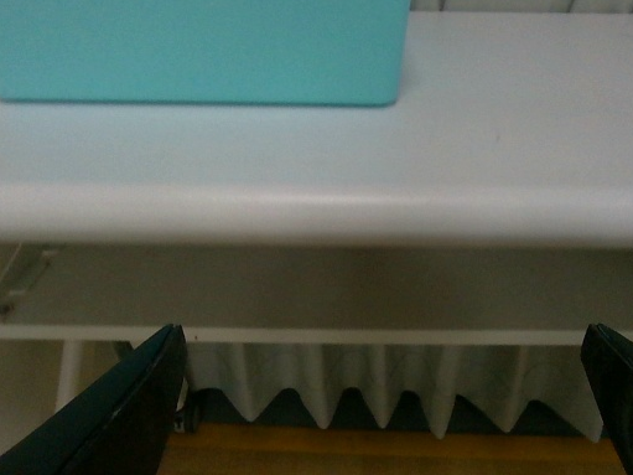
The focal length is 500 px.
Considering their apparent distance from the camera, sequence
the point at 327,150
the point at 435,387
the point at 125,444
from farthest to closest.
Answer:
the point at 435,387 > the point at 327,150 > the point at 125,444

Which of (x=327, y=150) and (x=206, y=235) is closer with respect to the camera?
(x=206, y=235)

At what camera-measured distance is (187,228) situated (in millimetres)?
224

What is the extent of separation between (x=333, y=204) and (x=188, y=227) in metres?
0.066

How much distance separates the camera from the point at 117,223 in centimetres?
22.4

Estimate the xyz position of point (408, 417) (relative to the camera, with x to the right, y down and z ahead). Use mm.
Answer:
(167, 325, 898)

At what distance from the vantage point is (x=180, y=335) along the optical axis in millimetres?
98

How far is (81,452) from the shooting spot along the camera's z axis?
0.068 m

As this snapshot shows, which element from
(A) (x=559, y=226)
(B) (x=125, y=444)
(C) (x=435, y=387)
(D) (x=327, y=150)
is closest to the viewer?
(B) (x=125, y=444)

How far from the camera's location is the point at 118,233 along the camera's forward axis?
226mm

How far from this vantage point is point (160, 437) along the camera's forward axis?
0.296 ft

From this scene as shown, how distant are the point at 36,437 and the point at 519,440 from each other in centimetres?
95.0

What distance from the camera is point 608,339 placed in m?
0.091

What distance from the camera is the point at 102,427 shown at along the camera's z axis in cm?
7.2

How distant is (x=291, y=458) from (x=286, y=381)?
0.433 ft

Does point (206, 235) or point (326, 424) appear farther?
point (326, 424)

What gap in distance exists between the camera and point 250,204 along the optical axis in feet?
0.722

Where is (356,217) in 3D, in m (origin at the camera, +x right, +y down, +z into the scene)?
(0.018, -0.009, 0.219)

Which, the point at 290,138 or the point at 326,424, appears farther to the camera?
the point at 326,424

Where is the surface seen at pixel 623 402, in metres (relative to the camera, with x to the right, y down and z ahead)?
(0.054, 0.029, 0.086)

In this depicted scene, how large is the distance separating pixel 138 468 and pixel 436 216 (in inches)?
6.52

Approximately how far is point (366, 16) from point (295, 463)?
0.790m
